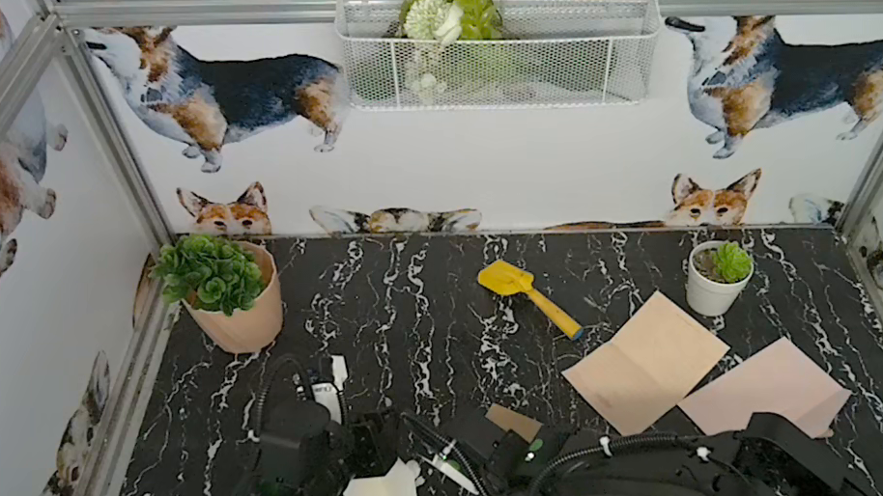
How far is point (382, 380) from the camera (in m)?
1.056
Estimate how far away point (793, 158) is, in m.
1.175
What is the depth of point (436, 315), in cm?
113.8
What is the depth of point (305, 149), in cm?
113.4
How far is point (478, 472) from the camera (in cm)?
72.2
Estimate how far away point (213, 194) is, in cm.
120.5
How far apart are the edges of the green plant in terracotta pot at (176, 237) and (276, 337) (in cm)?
18.9
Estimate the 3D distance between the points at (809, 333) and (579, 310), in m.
0.353
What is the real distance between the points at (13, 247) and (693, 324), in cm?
89.6
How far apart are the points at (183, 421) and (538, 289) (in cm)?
56.1
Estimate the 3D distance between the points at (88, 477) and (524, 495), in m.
0.689
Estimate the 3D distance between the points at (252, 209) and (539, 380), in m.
0.581
